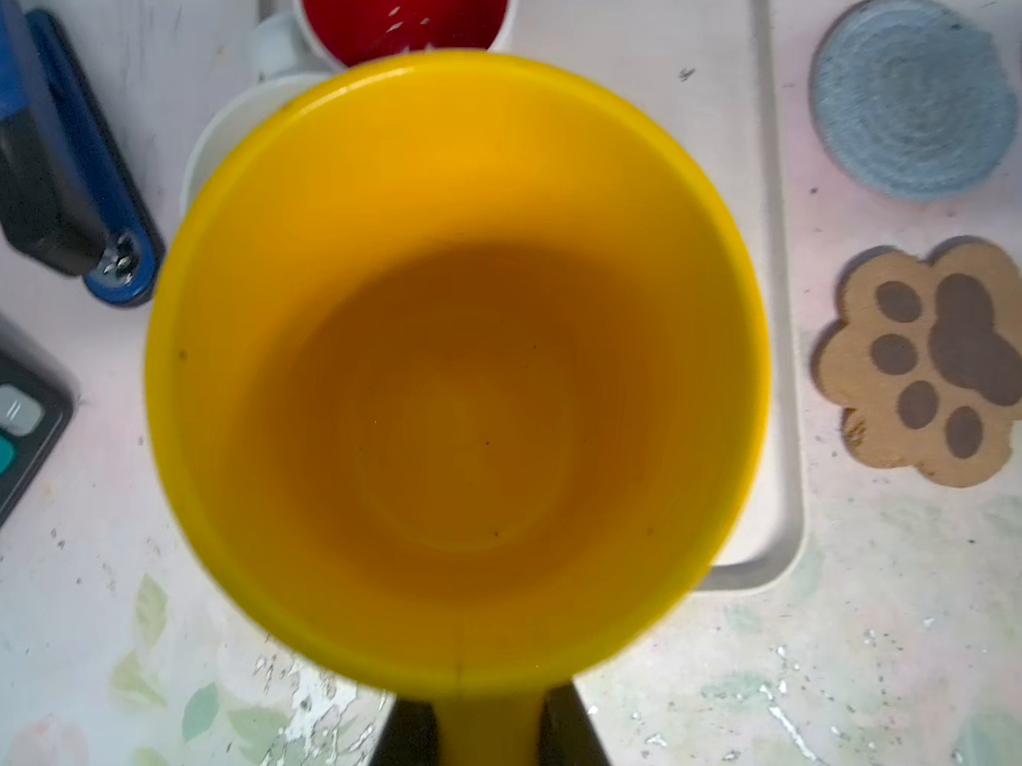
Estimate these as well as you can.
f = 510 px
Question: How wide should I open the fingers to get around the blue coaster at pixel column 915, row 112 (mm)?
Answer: Somewhere near 110 mm.

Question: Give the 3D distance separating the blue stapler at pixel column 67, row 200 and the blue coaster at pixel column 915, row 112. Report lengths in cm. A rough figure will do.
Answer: 42 cm

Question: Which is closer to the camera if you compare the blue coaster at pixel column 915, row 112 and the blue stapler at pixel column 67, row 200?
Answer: The blue stapler is in front.

